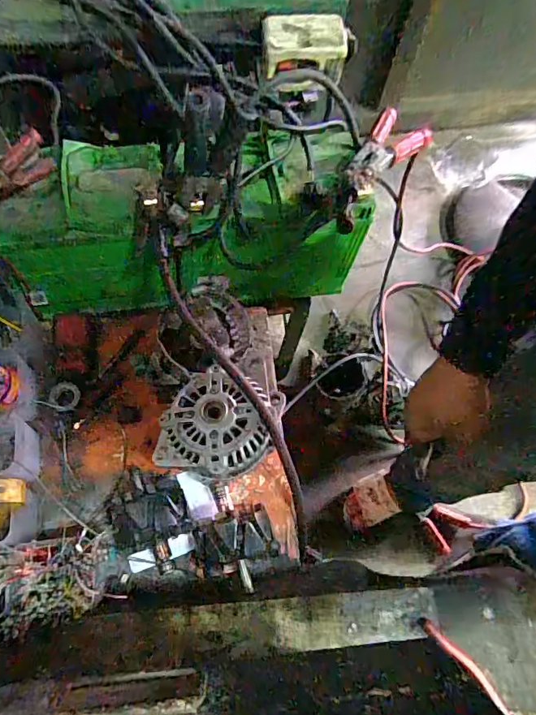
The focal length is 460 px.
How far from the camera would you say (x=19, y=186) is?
0.667 metres

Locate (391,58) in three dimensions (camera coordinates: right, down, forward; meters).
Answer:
(0.301, -0.749, 1.334)

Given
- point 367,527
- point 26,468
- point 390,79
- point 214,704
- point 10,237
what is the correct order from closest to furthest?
point 214,704 → point 26,468 → point 10,237 → point 367,527 → point 390,79

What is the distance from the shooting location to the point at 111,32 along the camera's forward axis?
59.5 cm

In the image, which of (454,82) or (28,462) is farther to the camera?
(454,82)

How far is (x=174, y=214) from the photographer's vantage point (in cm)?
66.3

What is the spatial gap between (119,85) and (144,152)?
9.4 cm

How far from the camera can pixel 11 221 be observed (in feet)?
2.093

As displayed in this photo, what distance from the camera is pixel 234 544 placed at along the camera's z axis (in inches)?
20.79

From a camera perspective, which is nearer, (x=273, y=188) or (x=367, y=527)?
(x=273, y=188)

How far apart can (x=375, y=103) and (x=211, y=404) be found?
1212 mm

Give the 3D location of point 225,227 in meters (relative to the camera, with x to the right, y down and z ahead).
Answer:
(-0.066, -0.181, 0.694)

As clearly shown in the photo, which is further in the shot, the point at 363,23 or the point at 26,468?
the point at 363,23

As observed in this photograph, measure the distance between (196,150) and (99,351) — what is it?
0.323m

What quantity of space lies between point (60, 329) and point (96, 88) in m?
0.340

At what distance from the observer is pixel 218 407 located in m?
0.565

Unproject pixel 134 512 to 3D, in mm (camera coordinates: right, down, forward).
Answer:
(-169, 195, 545)

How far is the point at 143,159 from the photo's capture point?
2.453 feet

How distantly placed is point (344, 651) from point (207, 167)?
62.8 centimetres

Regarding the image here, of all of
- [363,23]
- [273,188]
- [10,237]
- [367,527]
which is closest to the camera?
[10,237]

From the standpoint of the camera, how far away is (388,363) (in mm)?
1213

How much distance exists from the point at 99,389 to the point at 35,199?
286 mm

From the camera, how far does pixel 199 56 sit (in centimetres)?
60.8
